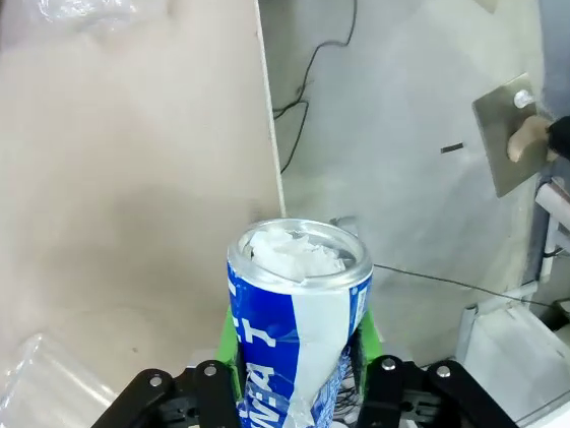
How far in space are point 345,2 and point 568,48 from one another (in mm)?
921

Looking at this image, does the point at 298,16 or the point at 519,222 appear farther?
the point at 519,222

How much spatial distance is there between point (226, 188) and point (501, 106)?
4.005 ft

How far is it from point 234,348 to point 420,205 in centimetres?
113.0

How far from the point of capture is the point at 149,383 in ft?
0.31

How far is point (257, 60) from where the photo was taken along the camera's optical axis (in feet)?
0.48

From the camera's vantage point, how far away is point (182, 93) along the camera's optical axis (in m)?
0.15

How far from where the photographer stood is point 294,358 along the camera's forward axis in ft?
0.39

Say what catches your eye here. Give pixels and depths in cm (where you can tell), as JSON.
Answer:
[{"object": "blue-and-white can", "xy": [295, 320], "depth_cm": 11.1}, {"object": "pale table", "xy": [121, 173], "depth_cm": 15.6}, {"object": "clear plastic bottle", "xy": [28, 388]}]

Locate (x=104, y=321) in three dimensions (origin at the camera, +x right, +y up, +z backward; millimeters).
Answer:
(-102, -60, -183)

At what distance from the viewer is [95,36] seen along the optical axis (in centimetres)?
13.1

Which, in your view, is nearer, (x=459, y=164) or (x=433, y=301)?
(x=459, y=164)

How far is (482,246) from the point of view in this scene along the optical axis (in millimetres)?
1249

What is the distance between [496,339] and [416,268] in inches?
20.06

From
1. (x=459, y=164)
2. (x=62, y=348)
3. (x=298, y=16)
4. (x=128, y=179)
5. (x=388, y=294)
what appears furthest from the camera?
(x=388, y=294)

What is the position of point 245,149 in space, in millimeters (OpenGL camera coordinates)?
(-18, 28, -161)

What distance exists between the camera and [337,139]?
1.04 metres

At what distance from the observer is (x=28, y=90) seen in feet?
0.44
